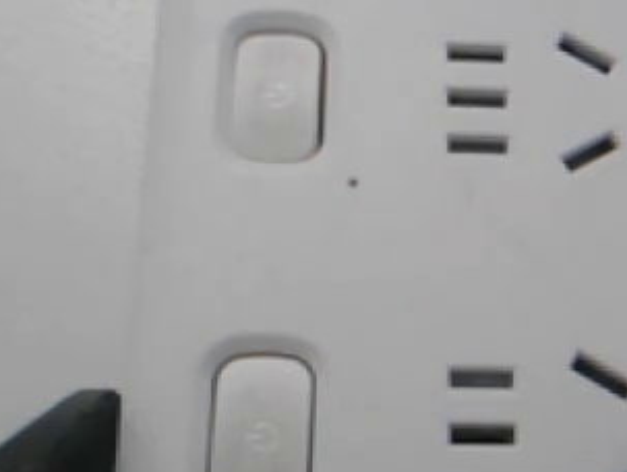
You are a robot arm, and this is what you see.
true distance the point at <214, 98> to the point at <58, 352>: 4.4 centimetres
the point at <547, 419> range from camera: 11.2 centimetres
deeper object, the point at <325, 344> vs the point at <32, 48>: the point at <32, 48>
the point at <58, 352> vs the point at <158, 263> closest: the point at <158, 263>
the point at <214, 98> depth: 12.6 centimetres
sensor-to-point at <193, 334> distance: 11.7 centimetres
